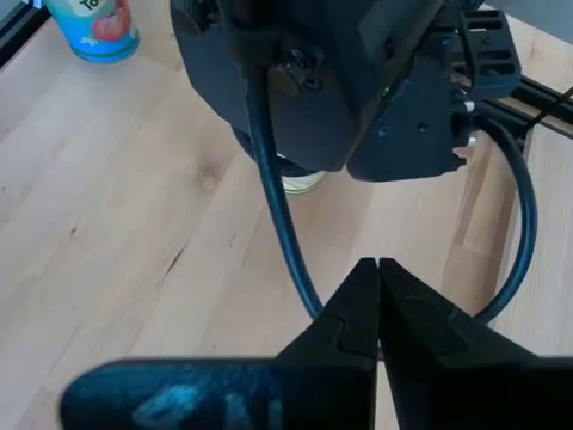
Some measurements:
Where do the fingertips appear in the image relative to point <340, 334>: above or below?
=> above
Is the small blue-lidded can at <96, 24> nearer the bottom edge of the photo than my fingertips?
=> no
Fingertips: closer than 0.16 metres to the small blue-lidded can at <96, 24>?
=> no
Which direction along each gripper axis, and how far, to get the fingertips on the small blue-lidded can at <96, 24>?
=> left by 0.228 metres, up by 0.093 metres and forward by 0.287 metres
